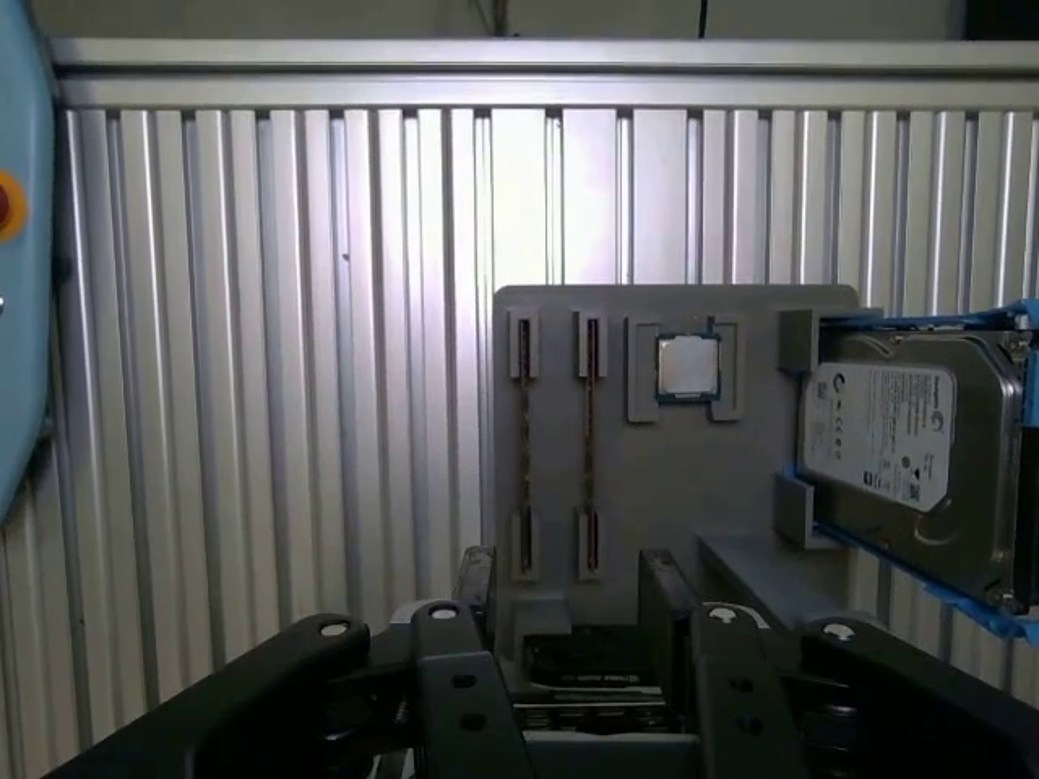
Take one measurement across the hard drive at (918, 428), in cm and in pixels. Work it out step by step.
Actual size ≈ 10.5 cm
Opposite edges: (918, 320), (918, 573)
Apparent size = 573 - 320 = 253 px
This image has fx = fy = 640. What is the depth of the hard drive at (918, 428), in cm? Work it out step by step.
Distance from the camera = focal length · actual size / apparent size = 640 · 10.5 / 253 = 26.6 cm
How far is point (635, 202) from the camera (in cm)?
35.3
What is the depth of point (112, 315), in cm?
34.9
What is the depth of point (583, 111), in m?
0.348
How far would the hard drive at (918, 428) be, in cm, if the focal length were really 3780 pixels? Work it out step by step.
Distance from the camera = focal length · actual size / apparent size = 3780 · 10.5 / 253 = 156.9 cm
